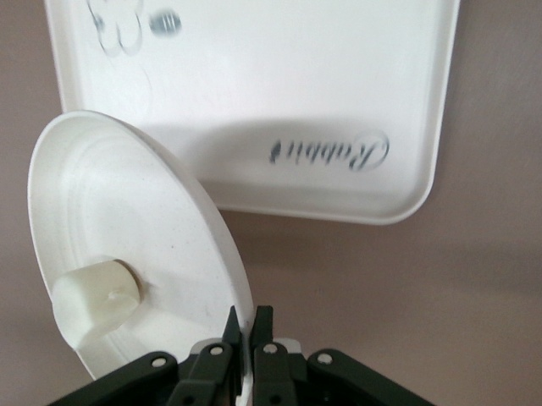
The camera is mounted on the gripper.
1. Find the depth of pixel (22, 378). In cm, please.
Depth: 44.3 centimetres.
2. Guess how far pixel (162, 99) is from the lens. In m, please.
Roughly 0.263 metres.
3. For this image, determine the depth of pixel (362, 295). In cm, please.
It's 26.2 centimetres away.
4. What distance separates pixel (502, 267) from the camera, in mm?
Estimated at 226 millimetres.
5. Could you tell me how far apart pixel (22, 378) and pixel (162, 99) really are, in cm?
About 44.6 centimetres.
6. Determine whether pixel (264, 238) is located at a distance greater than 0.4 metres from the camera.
No
